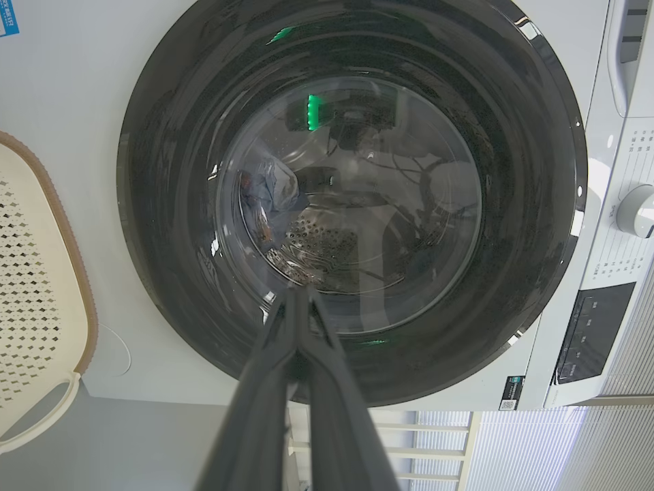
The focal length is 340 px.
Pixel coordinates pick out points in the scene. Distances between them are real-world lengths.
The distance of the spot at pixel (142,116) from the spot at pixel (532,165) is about 35 cm.
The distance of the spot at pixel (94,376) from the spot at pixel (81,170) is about 32 cm.
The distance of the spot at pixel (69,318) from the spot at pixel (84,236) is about 10 cm.
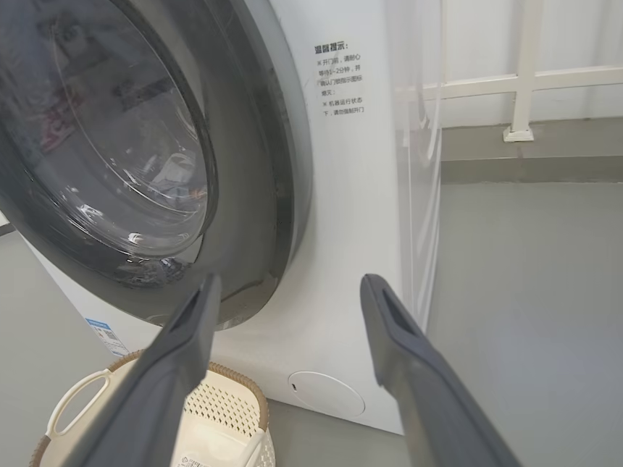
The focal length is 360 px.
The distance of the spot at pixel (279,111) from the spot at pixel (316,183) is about 7 cm.
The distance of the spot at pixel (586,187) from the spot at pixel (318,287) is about 78 cm.
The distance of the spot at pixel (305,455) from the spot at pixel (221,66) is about 47 cm.
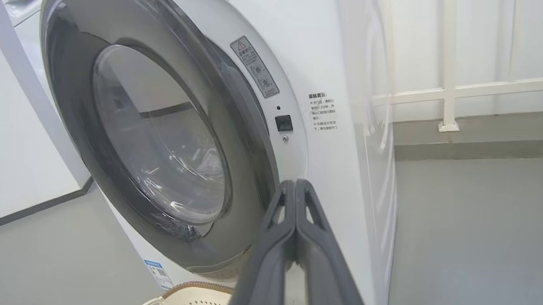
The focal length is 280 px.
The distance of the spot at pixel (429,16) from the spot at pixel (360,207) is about 79 cm.
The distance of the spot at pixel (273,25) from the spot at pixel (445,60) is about 80 cm.
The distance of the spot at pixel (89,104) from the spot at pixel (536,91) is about 120 cm.
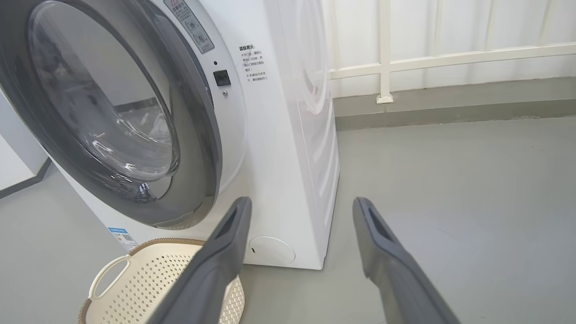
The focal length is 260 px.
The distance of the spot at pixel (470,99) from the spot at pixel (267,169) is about 91 cm.
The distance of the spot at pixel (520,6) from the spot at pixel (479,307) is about 97 cm.
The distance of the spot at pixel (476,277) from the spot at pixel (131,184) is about 67 cm.
